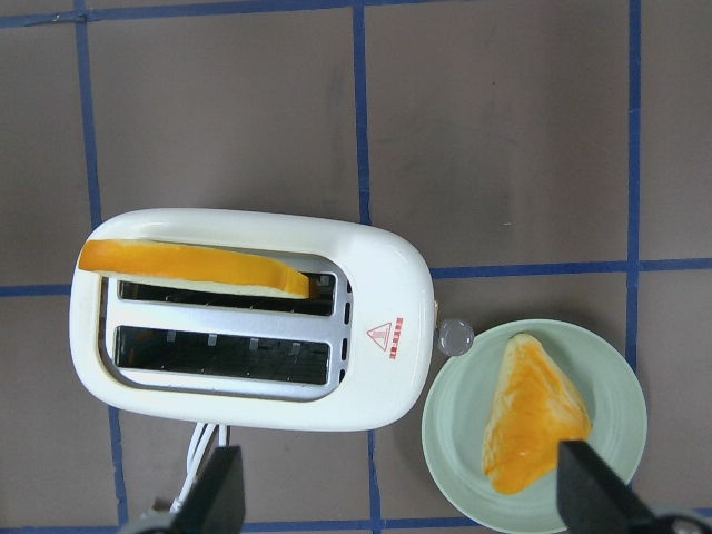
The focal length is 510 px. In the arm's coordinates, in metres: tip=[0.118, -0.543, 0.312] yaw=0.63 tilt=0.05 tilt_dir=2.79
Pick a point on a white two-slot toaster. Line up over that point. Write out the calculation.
White two-slot toaster: at (335, 361)
Going straight down, the gripper lands at: (386, 353)
Error right in the picture ≈ -0.030 m
Error up in the picture ≈ -0.005 m
Picture right, in the arm's axes = (cos(yaw), sin(yaw)) = (cos(0.63), sin(0.63)) = (0.808, 0.589)
Picture up, in the arm's axes = (-sin(yaw), cos(yaw)) = (-0.589, 0.808)
Move = error right × picture right + error up × picture up = -0.030 × (0.808, 0.589) + (-0.005) × (-0.589, 0.808) = (-0.021, -0.022) m
New position = tip + move = (0.118, -0.543) + (-0.021, -0.022) = (0.097, -0.565) m
Distance to move = √((-0.021)² + (-0.022)²) = 0.030 m
Lined up to begin with (within 0.02 m)? 0.030 ≥ 0.02, so no
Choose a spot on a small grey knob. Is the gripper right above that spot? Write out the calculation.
Small grey knob: at (453, 334)
Going straight down, the gripper lands at: (386, 353)
Error right in the picture ≈ 0.043 m
Error up in the picture ≈ 0.007 m
Picture right, in the arm's axes = (cos(yaw), sin(yaw)) = (cos(0.63), sin(0.63)) = (0.808, 0.589)
Picture up, in the arm's axes = (-sin(yaw), cos(yaw)) = (-0.589, 0.808)
Move = error right × picture right + error up × picture up = 0.043 × (0.808, 0.589) + 0.007 × (-0.589, 0.808) = (0.031, 0.031) m
New position = tip + move = (0.118, -0.543) + (0.031, 0.031) = (0.149, -0.512) m
Distance to move = √(0.031² + 0.031²) = 0.044 m
Lined up (within 0.02 m)? 0.044 ≥ 0.02, so no
